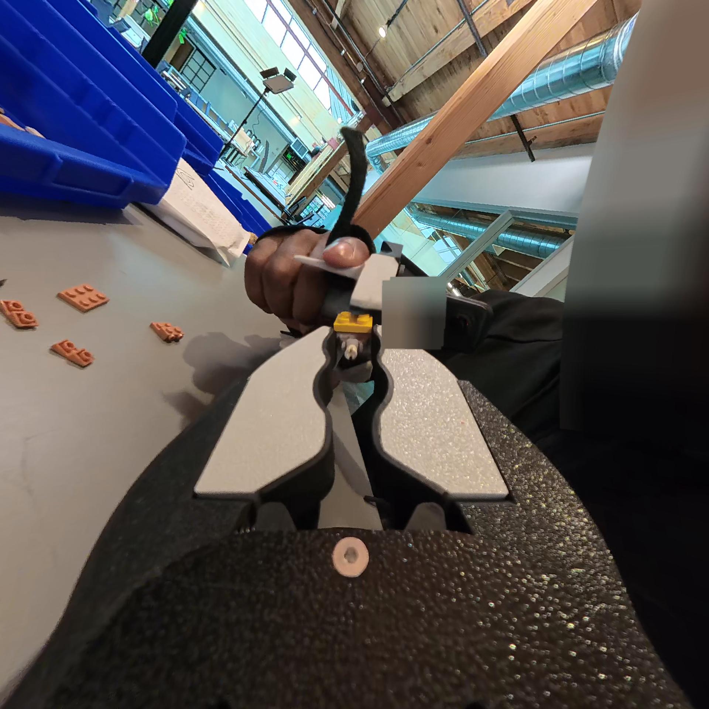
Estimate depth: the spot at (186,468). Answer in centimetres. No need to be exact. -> 7
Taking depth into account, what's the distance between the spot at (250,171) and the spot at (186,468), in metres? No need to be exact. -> 4.86
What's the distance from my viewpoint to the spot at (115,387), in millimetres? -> 164
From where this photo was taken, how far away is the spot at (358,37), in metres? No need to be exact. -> 4.30
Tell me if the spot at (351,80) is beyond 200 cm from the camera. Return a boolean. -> True
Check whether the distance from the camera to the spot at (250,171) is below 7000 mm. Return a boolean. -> True
